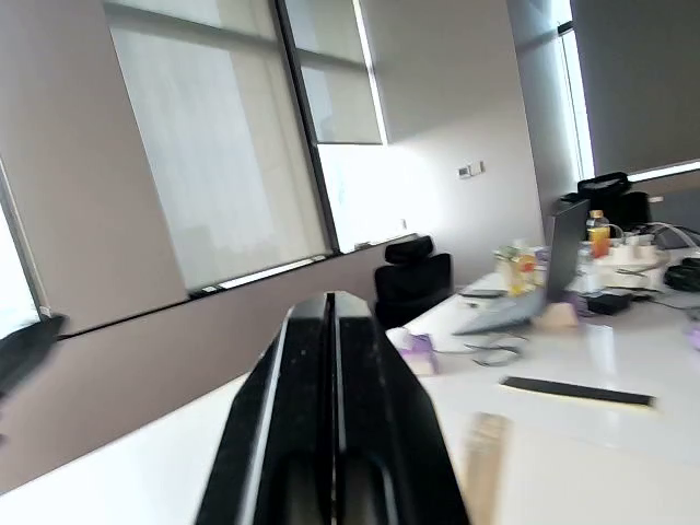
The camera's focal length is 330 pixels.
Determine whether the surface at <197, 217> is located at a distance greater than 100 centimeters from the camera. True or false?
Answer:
true
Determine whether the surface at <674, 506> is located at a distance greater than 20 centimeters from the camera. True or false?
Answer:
true
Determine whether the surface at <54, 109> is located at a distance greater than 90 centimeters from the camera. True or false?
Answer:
true
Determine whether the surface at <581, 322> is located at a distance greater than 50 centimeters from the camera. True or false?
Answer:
true
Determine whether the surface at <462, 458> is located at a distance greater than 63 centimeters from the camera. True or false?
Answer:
false
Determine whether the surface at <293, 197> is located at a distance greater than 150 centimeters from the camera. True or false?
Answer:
true
